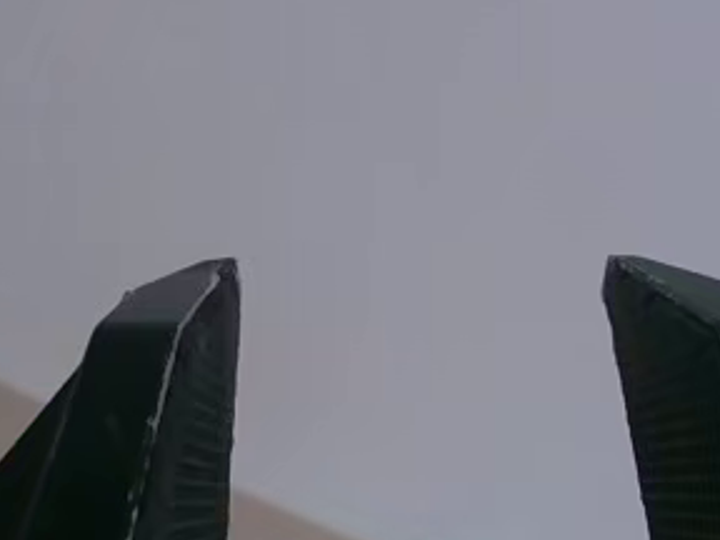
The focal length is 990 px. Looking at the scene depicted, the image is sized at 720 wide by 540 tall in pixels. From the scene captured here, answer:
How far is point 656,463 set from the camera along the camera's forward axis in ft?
0.299

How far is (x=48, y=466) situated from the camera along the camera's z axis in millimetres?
66

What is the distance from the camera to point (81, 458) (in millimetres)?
66

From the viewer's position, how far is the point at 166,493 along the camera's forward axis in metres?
0.068
